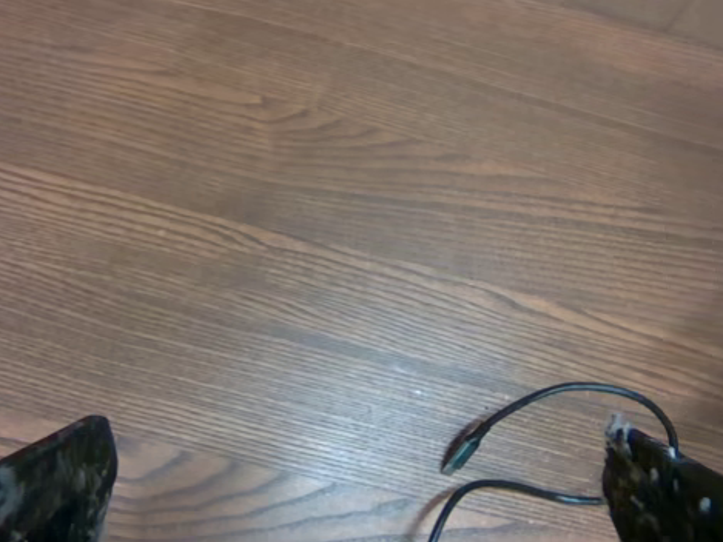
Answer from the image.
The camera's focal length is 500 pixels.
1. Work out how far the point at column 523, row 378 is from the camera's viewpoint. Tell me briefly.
Maybe 14.3 inches.
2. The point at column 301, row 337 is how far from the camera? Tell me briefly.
It's roughly 13.7 inches from the lens.
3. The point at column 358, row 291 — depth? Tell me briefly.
About 14.5 inches.
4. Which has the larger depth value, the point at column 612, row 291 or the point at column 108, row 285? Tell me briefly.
That's the point at column 612, row 291.
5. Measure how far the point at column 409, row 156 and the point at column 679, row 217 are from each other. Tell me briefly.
Roughly 10.1 inches.
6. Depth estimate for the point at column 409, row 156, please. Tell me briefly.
Roughly 16.9 inches.
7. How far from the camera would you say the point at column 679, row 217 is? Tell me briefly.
I'd estimate 17.8 inches.
